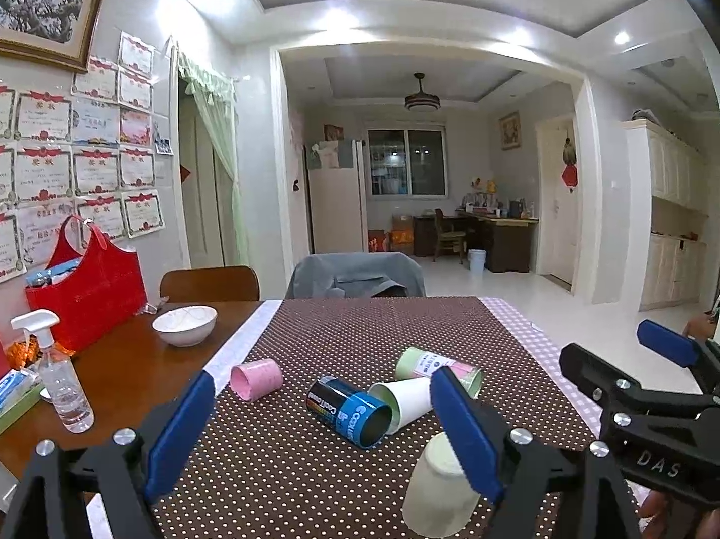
(1) In comparison with the pink cup at (252, 380), is the white paper cup at (408, 396) positioned left or right in the photo?
Solution: Right.
(2) Would the gripper, opening to 0.04m, be too small for the pink cup at (252, 380)?
Solution: Yes.
